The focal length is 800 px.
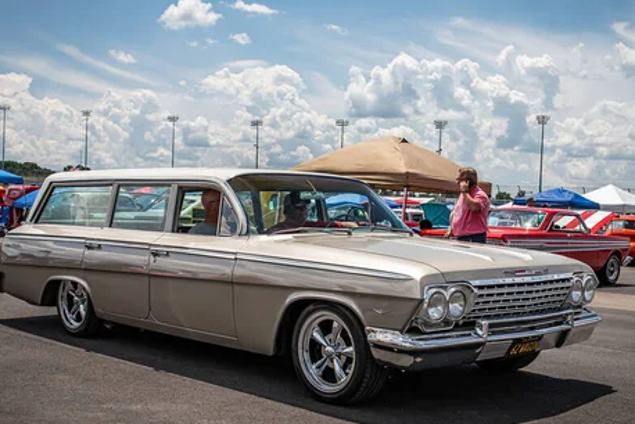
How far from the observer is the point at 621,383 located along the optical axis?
21.4 ft

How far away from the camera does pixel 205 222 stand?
6.54 metres

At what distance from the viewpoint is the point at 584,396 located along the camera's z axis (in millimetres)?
5979

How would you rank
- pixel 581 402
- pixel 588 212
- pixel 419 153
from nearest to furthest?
pixel 581 402
pixel 419 153
pixel 588 212

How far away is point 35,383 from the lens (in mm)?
5881

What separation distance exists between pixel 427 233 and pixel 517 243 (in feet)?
5.24

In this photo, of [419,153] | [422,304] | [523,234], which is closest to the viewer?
[422,304]

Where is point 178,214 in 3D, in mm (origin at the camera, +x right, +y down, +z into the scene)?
(-1196, 18, 6849)

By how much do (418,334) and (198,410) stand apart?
1534 mm

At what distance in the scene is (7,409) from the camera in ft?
16.9

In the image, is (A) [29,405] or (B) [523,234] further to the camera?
(B) [523,234]

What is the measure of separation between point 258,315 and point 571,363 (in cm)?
314

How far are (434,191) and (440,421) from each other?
41.2 ft

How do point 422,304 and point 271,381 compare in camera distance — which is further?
point 271,381

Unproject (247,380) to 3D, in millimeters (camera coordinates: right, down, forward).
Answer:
(-541, 1303, 6163)

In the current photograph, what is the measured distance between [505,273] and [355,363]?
3.88 ft

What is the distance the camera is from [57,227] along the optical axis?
7.99m

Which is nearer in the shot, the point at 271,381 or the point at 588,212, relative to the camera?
the point at 271,381

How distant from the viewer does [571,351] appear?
7.89 meters

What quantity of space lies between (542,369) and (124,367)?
3.56m

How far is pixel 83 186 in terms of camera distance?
798cm

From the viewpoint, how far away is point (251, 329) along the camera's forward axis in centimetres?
588

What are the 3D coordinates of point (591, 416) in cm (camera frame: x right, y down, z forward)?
(186, 139, 545)
